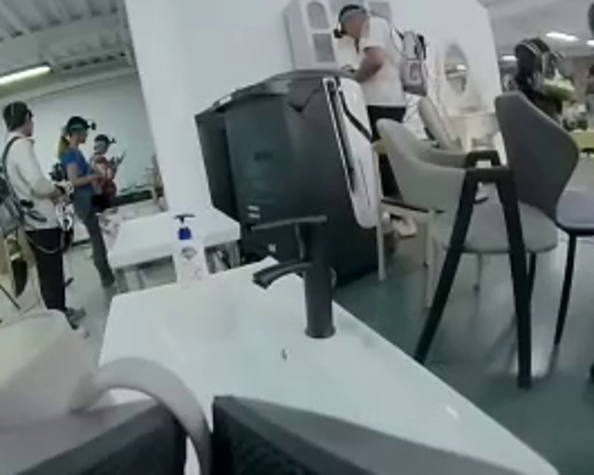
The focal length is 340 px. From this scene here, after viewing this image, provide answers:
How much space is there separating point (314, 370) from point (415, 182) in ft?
2.62

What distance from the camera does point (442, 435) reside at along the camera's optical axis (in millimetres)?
328

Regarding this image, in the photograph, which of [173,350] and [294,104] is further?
[294,104]

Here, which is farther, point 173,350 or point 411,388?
point 173,350

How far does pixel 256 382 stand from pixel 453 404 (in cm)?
24.7

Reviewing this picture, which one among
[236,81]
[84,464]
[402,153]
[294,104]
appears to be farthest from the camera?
[236,81]

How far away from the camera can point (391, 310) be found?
1688 mm

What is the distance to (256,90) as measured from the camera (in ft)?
5.09

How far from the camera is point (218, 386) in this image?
440 millimetres

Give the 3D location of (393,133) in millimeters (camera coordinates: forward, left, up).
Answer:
(1126, -327, 340)

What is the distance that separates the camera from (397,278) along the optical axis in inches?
77.42

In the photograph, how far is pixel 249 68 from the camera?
2358 millimetres

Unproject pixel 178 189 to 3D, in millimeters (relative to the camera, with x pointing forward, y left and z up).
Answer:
(1941, 710, 299)

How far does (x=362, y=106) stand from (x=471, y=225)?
106.9cm

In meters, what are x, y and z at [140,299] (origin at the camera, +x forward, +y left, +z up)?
(0.719, 0.360, -0.148)

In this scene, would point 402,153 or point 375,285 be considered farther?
point 375,285

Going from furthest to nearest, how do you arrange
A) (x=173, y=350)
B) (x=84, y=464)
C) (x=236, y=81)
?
(x=236, y=81)
(x=173, y=350)
(x=84, y=464)

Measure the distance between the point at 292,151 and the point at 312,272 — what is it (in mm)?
1212

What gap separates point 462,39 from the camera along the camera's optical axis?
3542mm

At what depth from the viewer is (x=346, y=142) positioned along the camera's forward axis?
1786 mm

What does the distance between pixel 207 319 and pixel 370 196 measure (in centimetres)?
144.5

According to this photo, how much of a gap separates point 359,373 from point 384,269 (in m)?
1.60

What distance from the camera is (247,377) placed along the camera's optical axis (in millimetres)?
456
